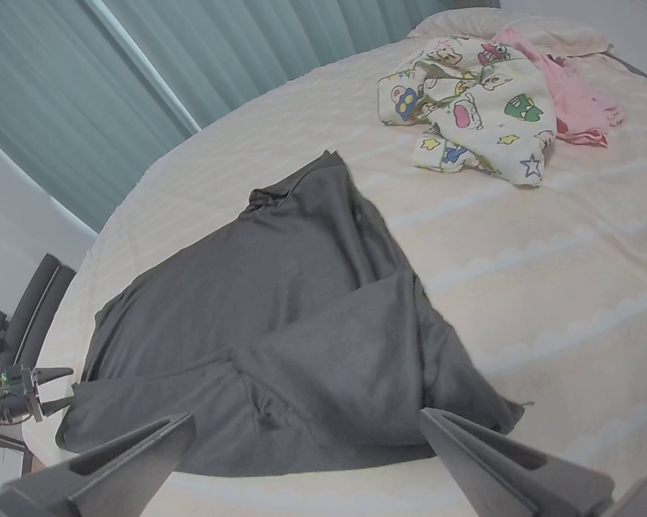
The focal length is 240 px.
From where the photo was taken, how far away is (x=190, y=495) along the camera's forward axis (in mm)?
133

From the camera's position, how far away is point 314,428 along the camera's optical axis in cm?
14.8

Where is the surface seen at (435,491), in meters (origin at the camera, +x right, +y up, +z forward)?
(0.074, -0.138, 0.102)

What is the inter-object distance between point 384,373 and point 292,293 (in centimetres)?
11.8

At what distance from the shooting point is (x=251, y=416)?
0.17 meters

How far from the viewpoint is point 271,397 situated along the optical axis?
0.17m

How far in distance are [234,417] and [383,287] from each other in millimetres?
165

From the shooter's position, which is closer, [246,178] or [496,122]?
[496,122]

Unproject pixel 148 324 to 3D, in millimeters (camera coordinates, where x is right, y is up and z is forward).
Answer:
(-253, -89, 292)

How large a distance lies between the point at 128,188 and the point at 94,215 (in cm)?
60.8

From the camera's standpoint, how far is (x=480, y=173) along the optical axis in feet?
0.80

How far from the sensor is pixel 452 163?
10.03 inches

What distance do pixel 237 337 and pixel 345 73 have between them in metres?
0.88

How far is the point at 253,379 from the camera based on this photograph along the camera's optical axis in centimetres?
18.8

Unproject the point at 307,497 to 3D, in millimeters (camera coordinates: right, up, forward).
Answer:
(-7, -162, 120)

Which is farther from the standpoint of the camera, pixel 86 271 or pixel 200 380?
pixel 86 271

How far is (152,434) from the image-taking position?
0.05 meters

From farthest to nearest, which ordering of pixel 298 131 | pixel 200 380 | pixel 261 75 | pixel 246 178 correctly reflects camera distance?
pixel 261 75, pixel 298 131, pixel 246 178, pixel 200 380

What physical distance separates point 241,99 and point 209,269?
4.817 feet

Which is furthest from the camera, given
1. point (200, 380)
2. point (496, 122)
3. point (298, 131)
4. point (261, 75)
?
point (261, 75)

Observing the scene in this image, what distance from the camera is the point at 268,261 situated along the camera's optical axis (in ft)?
0.90

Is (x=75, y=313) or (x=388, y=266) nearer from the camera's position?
(x=388, y=266)

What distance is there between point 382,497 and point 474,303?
0.15 metres
